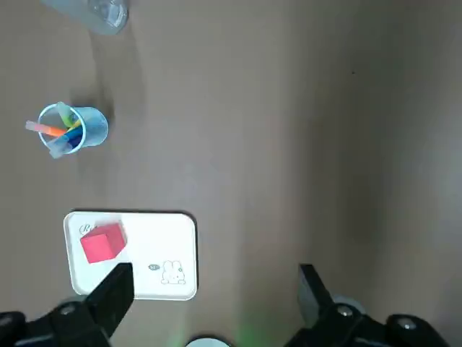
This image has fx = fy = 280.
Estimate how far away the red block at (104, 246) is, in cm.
63.2
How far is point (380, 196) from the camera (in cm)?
60.5
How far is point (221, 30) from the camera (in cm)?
54.6
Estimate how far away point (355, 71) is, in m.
0.551
